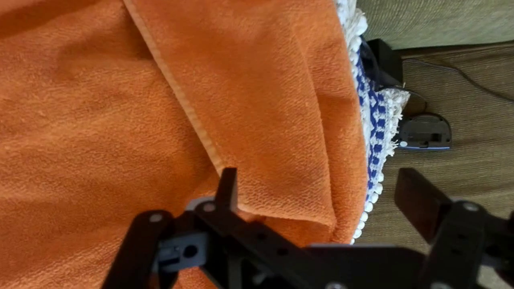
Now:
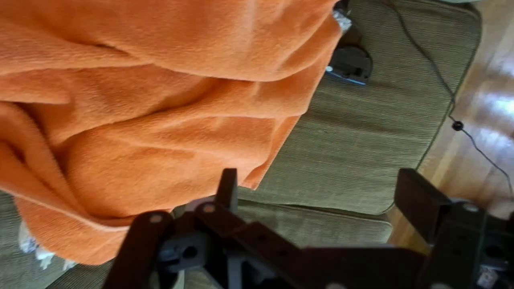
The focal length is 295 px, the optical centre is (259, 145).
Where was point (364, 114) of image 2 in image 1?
[460, 178]
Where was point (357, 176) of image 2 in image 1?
hidden
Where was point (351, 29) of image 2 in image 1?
[411, 98]
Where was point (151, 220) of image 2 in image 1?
on the gripper
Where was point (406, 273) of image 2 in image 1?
on the gripper
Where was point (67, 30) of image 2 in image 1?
hidden
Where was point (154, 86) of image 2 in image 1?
hidden
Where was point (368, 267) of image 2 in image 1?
on the gripper
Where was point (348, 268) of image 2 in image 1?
on the gripper
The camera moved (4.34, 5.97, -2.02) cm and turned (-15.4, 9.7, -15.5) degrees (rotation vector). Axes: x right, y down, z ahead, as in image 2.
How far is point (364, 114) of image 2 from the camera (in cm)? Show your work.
Match in image 1: (460, 178)
Lens distortion: small
Without the rotation = (460, 178) rotated by (15.4, -9.7, 15.5) degrees = (388, 141)
Shift in y = 141 - 114 = 27 px
Pixels from centre = 141 - 145 = -4 px
Depth = (focal length * move down - pixels from centre * move ahead) / shift = (295 * 5.97 - (-4) * (-2.02)) / 27 = (1761.15 - 8.08) / 27 = 1753.07 / 27 = 64.9 cm
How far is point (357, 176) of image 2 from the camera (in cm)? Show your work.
Match in image 1: hidden, so can't triangulate
Depth by eye ≈ 74.2 cm
